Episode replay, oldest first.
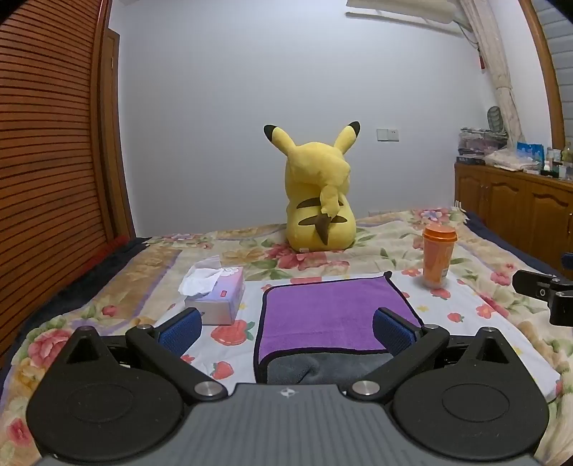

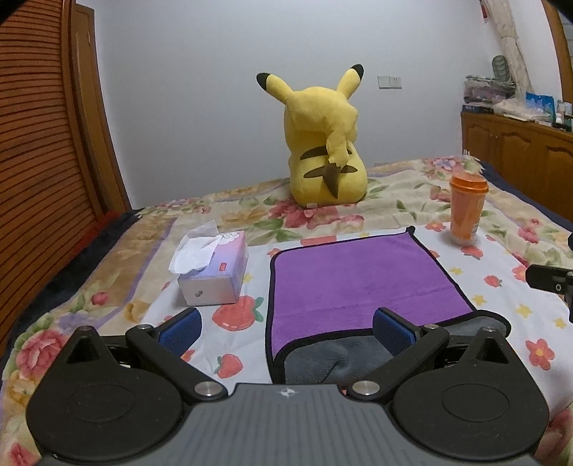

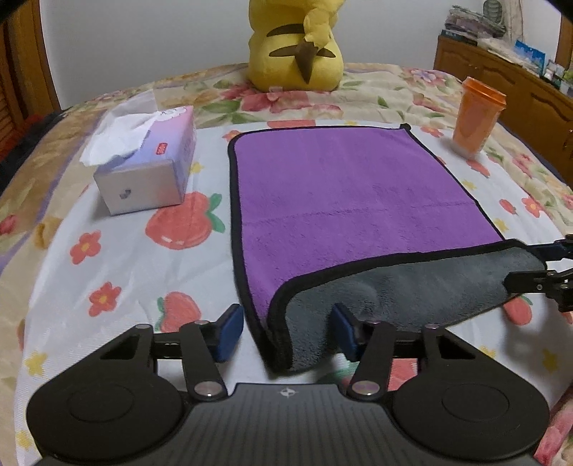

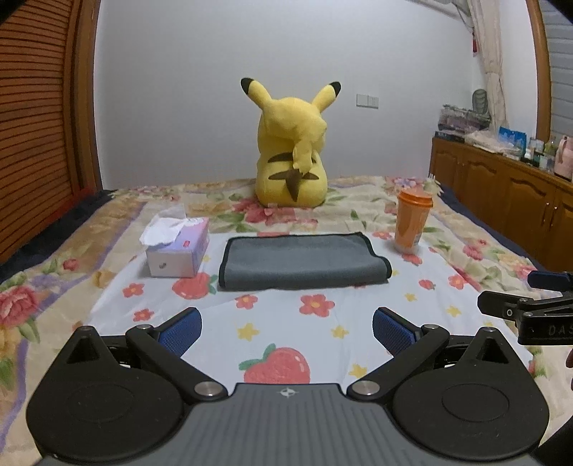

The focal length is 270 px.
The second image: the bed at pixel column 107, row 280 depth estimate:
51 cm.
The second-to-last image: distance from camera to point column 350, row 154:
32 cm.
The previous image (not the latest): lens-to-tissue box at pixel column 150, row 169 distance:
22 cm.
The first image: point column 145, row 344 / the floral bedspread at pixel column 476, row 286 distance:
68 cm.
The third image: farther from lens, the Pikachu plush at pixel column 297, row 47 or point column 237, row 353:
The Pikachu plush at pixel column 297, row 47.
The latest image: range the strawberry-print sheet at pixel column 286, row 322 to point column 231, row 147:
156 cm.
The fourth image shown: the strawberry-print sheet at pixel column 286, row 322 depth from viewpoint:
36 cm.
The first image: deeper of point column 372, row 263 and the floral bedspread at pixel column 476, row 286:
Point column 372, row 263.
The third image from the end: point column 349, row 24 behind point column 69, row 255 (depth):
66 cm.
